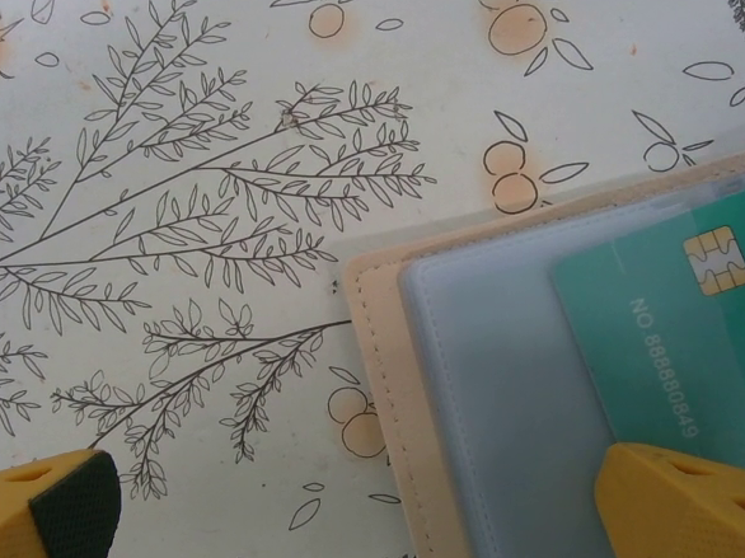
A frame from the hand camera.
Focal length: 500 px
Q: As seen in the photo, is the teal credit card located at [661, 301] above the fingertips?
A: yes
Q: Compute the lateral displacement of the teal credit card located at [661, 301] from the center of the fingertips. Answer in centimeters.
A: right: 6.0 cm
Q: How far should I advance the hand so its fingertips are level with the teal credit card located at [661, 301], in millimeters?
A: approximately 19 mm
